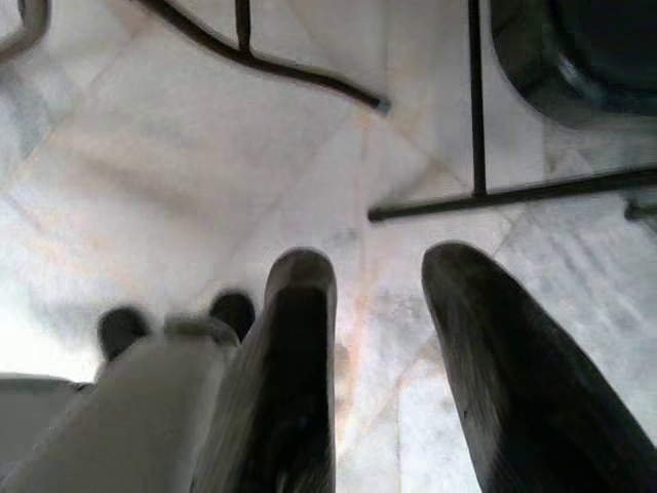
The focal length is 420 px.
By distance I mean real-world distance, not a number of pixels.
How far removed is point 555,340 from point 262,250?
1.832 ft

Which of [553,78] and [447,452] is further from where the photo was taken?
[447,452]

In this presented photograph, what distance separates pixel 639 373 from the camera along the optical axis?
65.7 centimetres

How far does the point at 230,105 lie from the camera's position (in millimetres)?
611

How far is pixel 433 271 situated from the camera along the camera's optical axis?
0.317 feet

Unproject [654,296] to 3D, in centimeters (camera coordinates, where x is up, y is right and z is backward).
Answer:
(-8.6, 52.0, -66.0)

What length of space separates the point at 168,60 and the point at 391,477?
70.2 centimetres

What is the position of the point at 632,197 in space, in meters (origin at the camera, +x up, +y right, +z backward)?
(0.071, 0.488, -0.663)

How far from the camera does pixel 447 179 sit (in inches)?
25.06

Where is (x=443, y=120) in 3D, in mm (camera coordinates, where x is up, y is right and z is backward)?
(187, 178, -639)

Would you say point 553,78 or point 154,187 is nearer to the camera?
point 553,78

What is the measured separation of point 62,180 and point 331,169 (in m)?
0.39

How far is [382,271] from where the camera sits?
62.3 centimetres

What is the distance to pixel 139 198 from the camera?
600 millimetres

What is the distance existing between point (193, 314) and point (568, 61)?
1.742ft

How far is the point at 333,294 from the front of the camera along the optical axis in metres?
0.08

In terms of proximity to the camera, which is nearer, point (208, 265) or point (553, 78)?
point (553, 78)

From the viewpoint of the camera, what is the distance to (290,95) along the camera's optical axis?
0.62 meters

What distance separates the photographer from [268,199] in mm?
611

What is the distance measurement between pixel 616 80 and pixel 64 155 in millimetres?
655

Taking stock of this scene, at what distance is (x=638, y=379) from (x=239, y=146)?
72.0 cm
